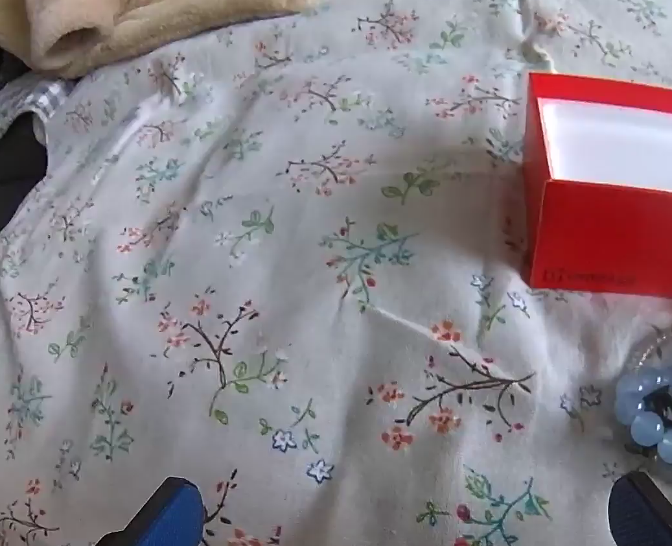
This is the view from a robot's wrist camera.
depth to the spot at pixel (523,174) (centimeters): 22.7
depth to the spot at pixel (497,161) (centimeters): 24.1
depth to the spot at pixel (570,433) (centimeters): 14.5
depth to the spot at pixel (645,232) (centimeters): 15.0
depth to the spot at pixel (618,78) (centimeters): 28.2
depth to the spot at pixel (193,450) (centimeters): 17.1
